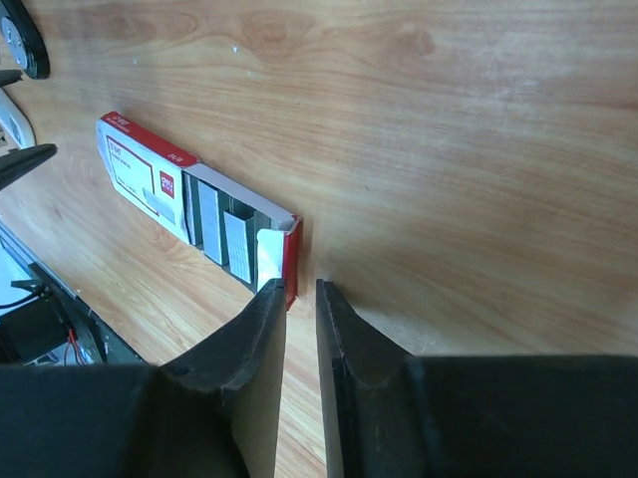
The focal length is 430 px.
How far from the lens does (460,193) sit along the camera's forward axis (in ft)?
0.34

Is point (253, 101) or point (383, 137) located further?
point (253, 101)

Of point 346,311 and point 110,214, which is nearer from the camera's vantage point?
point 346,311

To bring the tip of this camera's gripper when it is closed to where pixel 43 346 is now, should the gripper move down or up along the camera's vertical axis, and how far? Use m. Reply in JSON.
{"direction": "down", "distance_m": 0.104}

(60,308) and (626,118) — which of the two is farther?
(60,308)

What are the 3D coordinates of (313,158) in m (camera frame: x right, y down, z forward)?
(-0.002, -0.024, 0.130)

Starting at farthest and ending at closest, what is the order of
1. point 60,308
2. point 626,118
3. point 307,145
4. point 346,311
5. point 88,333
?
point 60,308 > point 88,333 > point 307,145 > point 346,311 > point 626,118

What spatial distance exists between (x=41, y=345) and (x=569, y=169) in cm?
54.1

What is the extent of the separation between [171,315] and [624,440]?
0.27 m

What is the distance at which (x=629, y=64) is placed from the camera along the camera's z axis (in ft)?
0.23

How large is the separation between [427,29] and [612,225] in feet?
0.18

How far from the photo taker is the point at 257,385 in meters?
0.08

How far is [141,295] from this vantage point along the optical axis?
302mm

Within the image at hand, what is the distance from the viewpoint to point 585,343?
0.10 meters

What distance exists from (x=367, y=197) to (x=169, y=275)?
165 millimetres

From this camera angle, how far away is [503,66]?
3.32 inches

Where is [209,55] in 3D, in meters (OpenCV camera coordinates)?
(-0.037, -0.062, 0.143)

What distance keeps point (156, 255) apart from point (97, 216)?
7.9 centimetres

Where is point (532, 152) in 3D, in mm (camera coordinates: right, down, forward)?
(43, -17, 87)

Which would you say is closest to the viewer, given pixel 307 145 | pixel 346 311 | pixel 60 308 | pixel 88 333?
pixel 346 311

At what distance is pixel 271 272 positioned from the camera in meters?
0.15

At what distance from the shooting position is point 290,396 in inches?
8.05

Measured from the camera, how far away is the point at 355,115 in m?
0.11

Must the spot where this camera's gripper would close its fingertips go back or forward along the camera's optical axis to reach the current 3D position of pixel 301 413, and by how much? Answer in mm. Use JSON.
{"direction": "forward", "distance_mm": 55}

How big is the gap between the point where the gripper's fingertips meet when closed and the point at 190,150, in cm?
7.3

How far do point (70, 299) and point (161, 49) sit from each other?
1.339 ft

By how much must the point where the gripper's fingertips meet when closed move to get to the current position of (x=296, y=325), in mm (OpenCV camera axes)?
(2, 18, 25)
